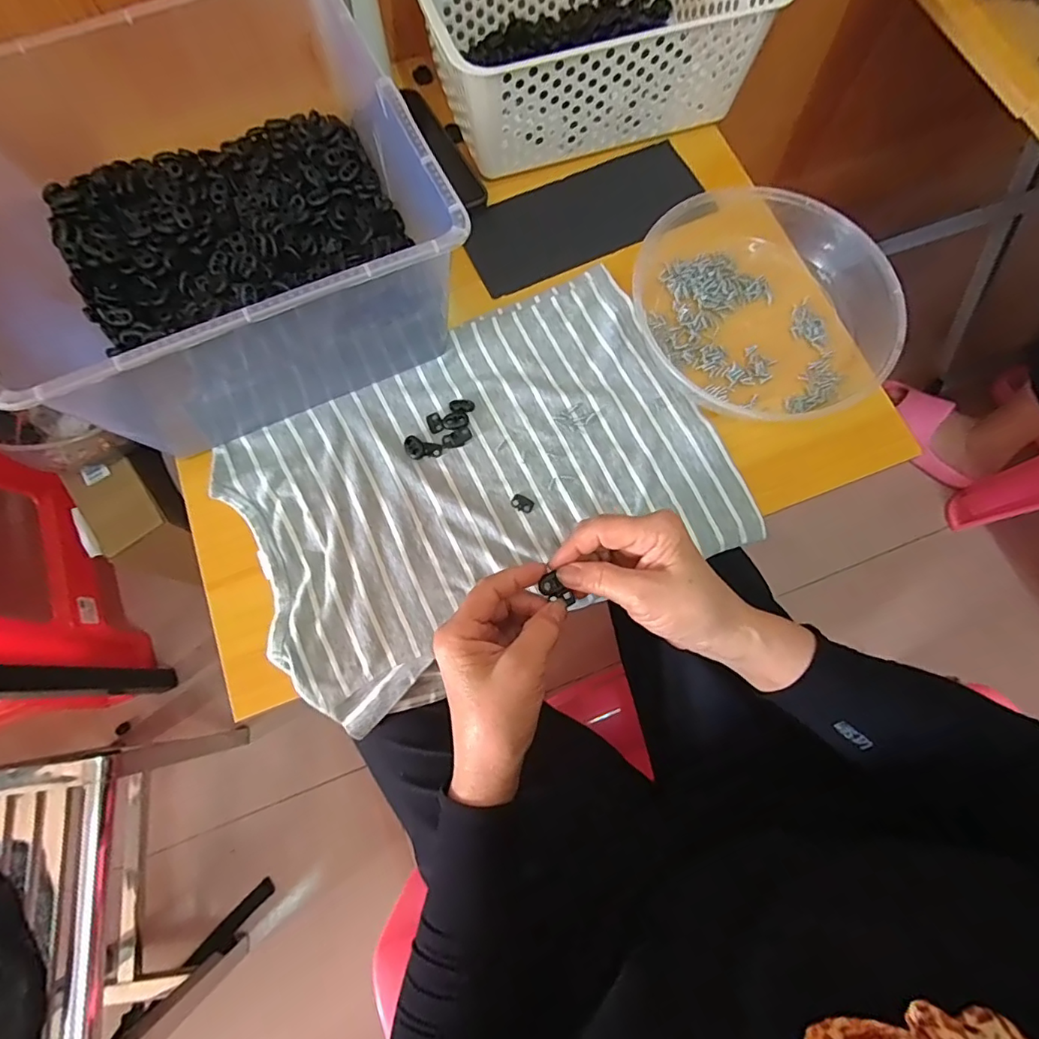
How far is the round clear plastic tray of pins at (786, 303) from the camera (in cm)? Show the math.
Edge pixels: (632, 303), (905, 303)
True size ≈ 24.2 cm
Size in pixels = 905 - 632 = 273 px
Focal length ≈ 540 px
Distance from the camera = focal length × true size / size in pixels = 540 × 24.2 / 273 = 47.9 cm
